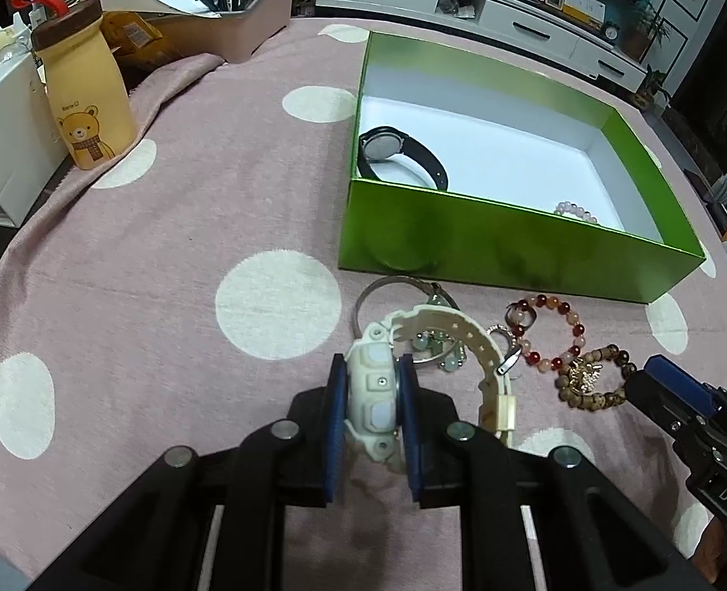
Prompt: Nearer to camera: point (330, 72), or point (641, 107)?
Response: Point (330, 72)

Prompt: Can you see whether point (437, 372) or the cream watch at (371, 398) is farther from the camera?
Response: Point (437, 372)

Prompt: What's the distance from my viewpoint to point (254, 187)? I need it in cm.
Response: 23.0 centimetres

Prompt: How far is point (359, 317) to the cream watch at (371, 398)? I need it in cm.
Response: 9.5 centimetres

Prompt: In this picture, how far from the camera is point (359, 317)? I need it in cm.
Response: 19.6 centimetres

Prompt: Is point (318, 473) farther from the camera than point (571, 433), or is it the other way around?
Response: Point (571, 433)

